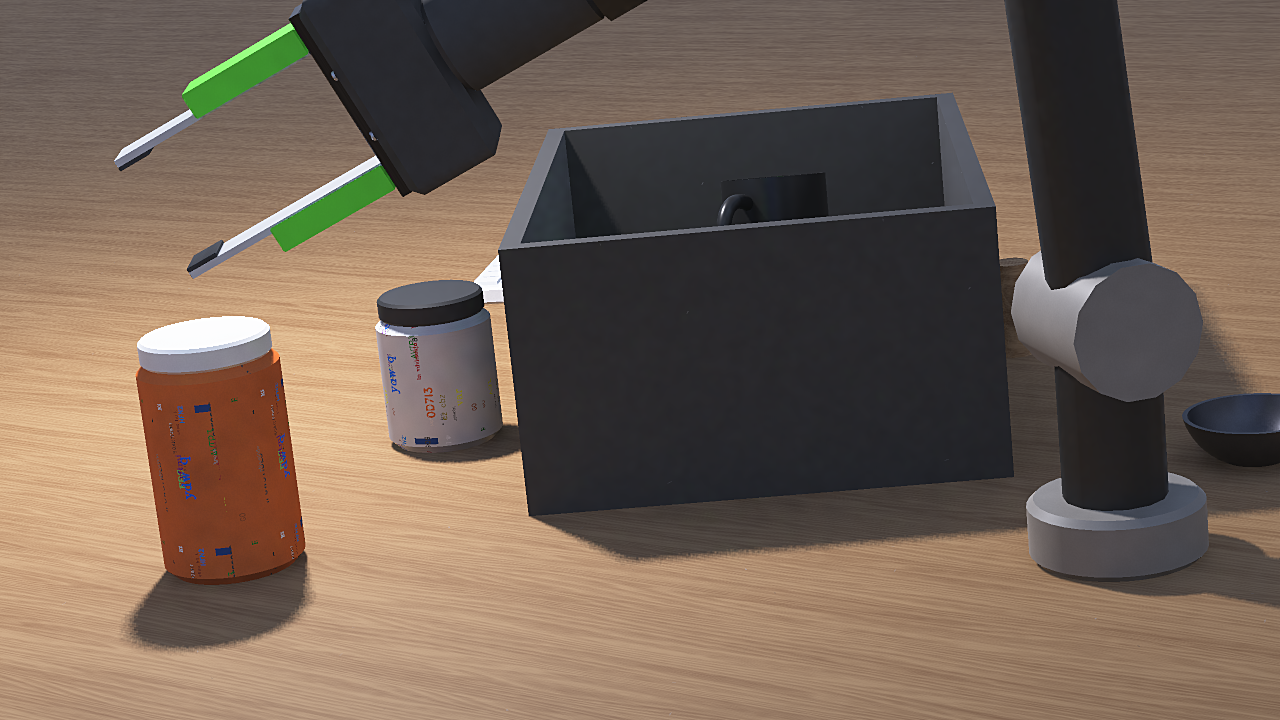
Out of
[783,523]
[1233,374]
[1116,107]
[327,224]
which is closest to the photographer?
[327,224]

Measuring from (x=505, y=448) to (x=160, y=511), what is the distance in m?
0.290

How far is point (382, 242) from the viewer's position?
8.337 ft

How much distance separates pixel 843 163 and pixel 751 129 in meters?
0.073

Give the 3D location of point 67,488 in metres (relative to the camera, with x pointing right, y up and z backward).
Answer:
(-0.388, -0.087, -1.871)

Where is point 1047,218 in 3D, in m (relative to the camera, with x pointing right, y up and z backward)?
(0.218, 0.076, -1.475)

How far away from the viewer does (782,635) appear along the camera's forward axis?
4.822ft

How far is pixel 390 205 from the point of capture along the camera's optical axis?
8.876ft

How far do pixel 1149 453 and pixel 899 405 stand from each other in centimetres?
21.8

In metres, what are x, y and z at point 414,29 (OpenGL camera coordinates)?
(-0.106, 0.155, -1.293)

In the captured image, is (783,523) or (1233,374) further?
(1233,374)

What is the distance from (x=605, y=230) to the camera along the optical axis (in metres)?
2.059

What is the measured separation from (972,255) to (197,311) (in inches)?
35.37

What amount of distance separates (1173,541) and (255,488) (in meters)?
0.534

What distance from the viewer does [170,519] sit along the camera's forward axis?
1.638 m

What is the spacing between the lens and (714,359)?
1.679 meters

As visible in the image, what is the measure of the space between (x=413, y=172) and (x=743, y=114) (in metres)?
0.744

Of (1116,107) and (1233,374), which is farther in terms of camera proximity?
(1233,374)

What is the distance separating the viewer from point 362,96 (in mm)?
1304

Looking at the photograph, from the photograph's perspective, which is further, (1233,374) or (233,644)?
(1233,374)

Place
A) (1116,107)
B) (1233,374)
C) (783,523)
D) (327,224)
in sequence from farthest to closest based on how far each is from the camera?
(1233,374) > (783,523) > (1116,107) > (327,224)

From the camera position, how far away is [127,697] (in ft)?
4.849

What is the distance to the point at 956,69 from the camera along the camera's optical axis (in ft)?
10.305
